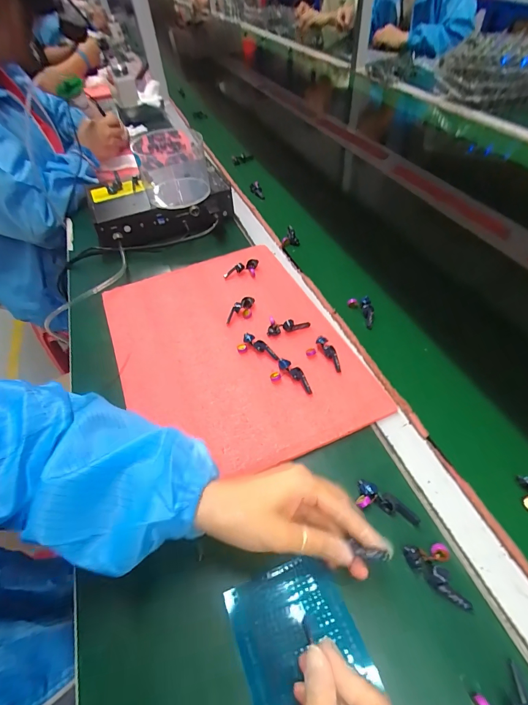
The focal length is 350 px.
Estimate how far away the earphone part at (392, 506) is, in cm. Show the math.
Opposite edges: (356, 500), (419, 520)
True span ≈ 5.8 cm
Apparent span = √((419 − 356)² + (520 − 500)²) = 66 px
Depth = focal length × true span ÷ apparent span = 350 × 5.8 ÷ 66 = 30.8 cm
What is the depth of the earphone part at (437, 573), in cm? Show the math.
Opposite edges: (437, 543), (467, 612)
True span ≈ 5.8 cm
Apparent span = √((467 − 437)² + (612 − 543)²) = 75 px
Depth = focal length × true span ÷ apparent span = 350 × 5.8 ÷ 75 = 27.1 cm
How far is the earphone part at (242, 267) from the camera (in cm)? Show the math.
Opposite edges: (224, 274), (255, 270)
True span ≈ 4.7 cm
Apparent span = √((255 − 224)² + (274 − 270)²) = 31 px
Depth = focal length × true span ÷ apparent span = 350 × 4.7 ÷ 31 = 53.1 cm
